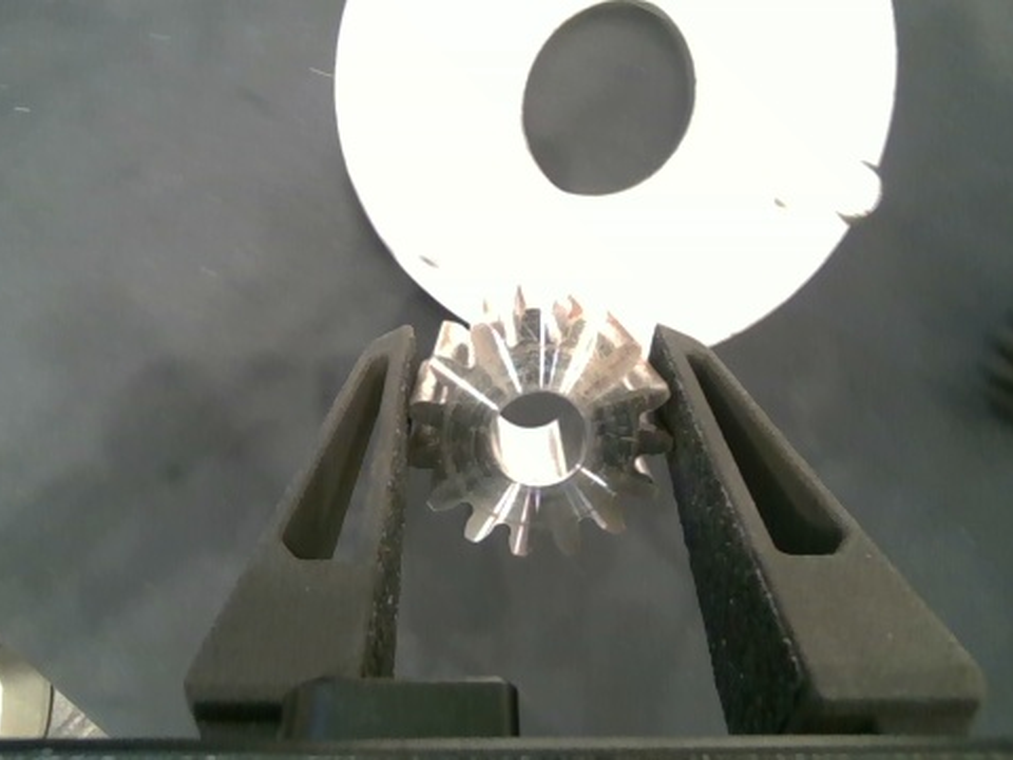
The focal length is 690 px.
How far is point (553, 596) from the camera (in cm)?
22.5
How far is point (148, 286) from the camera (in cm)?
20.5
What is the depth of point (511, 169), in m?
0.182
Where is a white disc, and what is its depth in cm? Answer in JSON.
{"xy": [691, 250], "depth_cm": 18.6}
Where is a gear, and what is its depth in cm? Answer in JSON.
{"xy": [539, 387], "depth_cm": 10.3}
